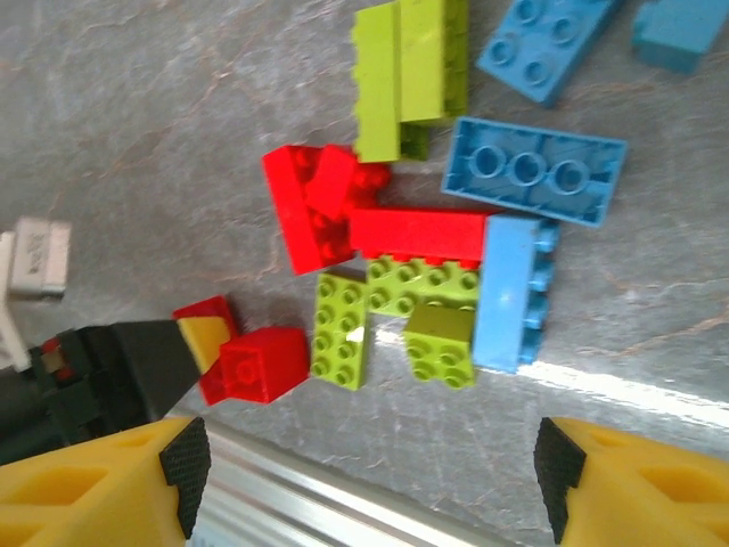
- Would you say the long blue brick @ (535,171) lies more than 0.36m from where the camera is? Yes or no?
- no
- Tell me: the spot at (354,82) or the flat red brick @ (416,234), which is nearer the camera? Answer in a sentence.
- Depth-wise, of the spot at (354,82) and the flat red brick @ (416,234), the nearer is the flat red brick @ (416,234).
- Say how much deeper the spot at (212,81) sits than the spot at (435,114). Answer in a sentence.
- The distance from the camera to the spot at (212,81) exceeds that to the spot at (435,114) by 0.098m.
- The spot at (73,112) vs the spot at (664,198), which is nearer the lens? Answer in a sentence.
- Depth-wise, of the spot at (73,112) and the spot at (664,198), the nearer is the spot at (664,198).
